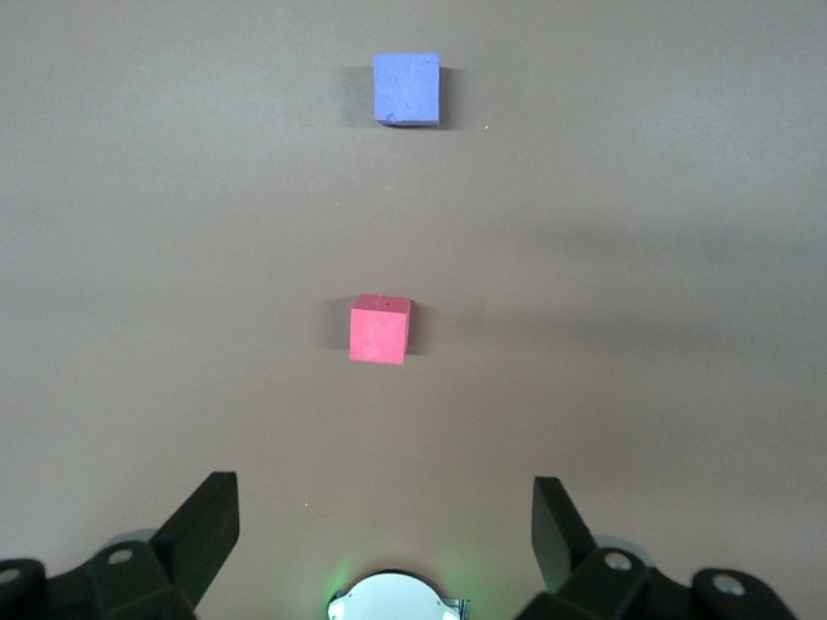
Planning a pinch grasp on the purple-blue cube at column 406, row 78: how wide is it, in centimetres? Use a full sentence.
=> From the image, the width of the purple-blue cube at column 406, row 78 is estimated at 6.0 cm.
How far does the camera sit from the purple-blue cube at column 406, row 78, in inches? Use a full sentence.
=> Seen from the camera, the purple-blue cube at column 406, row 78 lies at a depth of 18.4 in.
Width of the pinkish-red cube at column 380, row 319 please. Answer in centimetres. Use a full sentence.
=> The span of the pinkish-red cube at column 380, row 319 from edge to edge is 6.3 cm.
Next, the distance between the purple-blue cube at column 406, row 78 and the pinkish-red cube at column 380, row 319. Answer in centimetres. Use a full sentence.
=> The straight-line distance between the purple-blue cube at column 406, row 78 and the pinkish-red cube at column 380, row 319 is 23.9 cm.
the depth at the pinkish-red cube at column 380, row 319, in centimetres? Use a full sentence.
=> The pinkish-red cube at column 380, row 319 is at a depth of 53.7 cm.
